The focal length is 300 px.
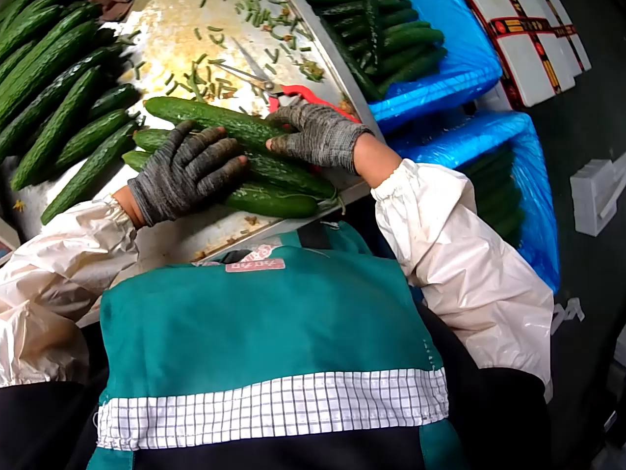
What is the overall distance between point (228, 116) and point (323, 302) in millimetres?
255

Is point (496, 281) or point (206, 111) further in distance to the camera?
point (206, 111)

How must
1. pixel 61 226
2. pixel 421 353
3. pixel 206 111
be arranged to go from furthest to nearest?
1. pixel 206 111
2. pixel 61 226
3. pixel 421 353

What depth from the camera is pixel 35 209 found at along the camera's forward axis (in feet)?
1.208

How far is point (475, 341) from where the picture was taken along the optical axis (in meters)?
0.210

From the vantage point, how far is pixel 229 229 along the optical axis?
0.418 metres

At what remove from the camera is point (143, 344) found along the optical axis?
0.502ft

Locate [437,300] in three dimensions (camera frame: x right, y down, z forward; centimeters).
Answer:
(12.9, 6.6, 28.7)

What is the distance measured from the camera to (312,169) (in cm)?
40.0

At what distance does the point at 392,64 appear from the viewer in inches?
22.49

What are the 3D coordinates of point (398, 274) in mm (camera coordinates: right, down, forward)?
(79, 36, 268)

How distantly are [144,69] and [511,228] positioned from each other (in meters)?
0.834

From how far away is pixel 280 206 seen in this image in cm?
37.3

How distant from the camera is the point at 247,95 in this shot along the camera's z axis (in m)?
0.382

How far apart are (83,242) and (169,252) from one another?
0.166 meters

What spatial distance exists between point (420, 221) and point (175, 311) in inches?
8.46

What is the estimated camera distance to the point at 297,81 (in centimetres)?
38.5

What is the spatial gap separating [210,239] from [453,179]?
327 mm

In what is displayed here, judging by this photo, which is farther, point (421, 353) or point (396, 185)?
point (396, 185)

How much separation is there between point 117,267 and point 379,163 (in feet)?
0.944

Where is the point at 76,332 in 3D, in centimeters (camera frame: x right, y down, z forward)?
(-23.9, 10.6, 22.9)

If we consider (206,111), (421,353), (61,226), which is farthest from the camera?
(206,111)
